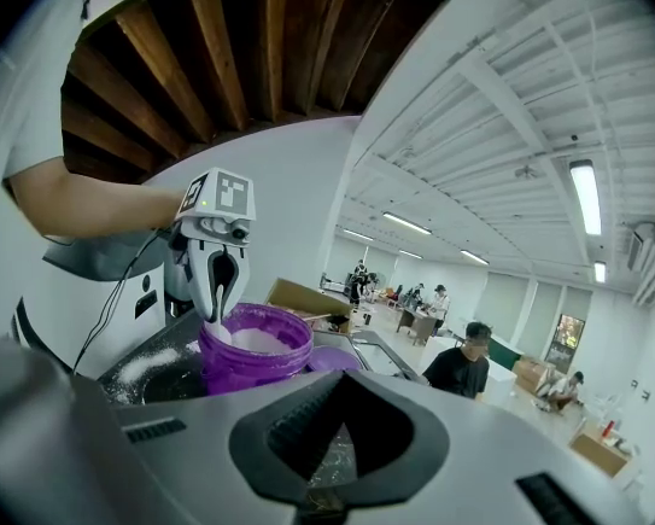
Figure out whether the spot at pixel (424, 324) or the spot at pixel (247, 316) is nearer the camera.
The spot at pixel (247, 316)
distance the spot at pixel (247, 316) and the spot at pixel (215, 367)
About 132 mm
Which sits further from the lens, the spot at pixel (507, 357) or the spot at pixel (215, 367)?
The spot at pixel (507, 357)
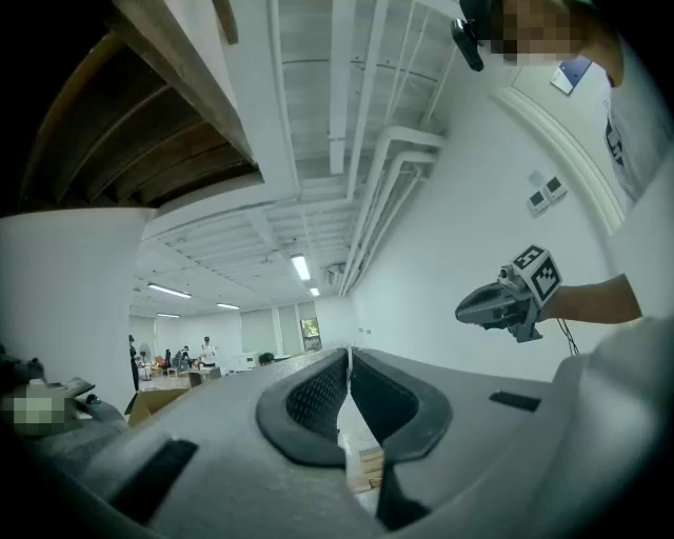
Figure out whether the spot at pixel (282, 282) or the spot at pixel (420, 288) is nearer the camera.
The spot at pixel (420, 288)
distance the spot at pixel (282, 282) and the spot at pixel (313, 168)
About 3604 mm
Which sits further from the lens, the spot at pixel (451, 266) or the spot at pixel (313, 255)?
The spot at pixel (313, 255)
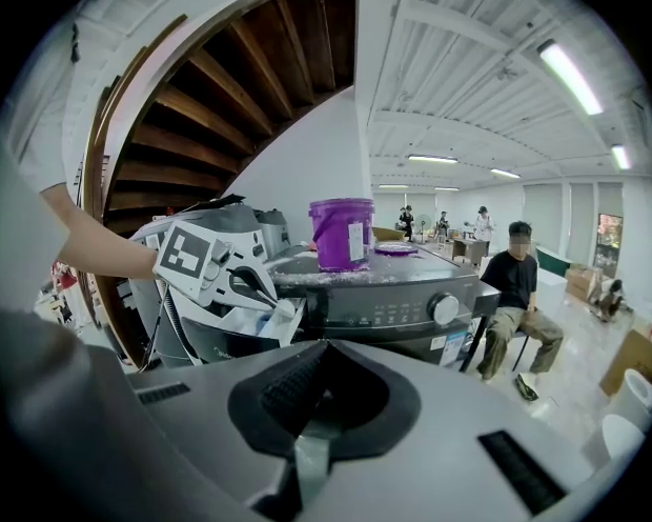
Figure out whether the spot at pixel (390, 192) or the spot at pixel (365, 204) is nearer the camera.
The spot at pixel (365, 204)
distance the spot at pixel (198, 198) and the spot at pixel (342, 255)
About 2020 mm
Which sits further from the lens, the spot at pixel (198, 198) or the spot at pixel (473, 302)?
The spot at pixel (198, 198)
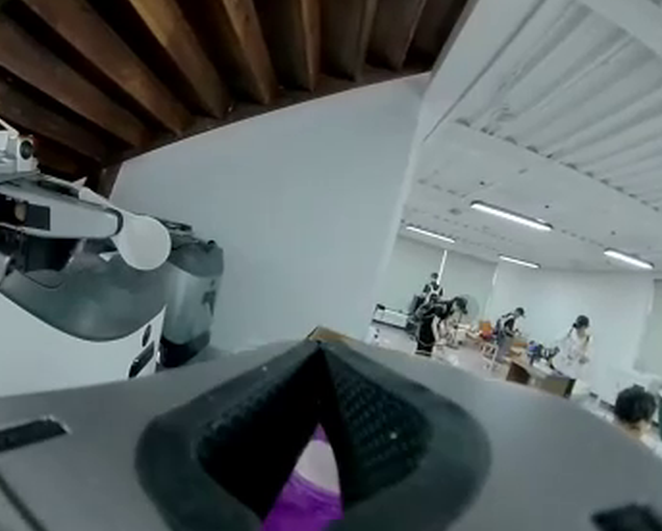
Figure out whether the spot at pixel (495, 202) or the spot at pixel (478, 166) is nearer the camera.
The spot at pixel (478, 166)
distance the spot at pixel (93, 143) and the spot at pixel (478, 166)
About 3482 mm
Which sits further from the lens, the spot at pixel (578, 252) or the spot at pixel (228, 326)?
The spot at pixel (578, 252)
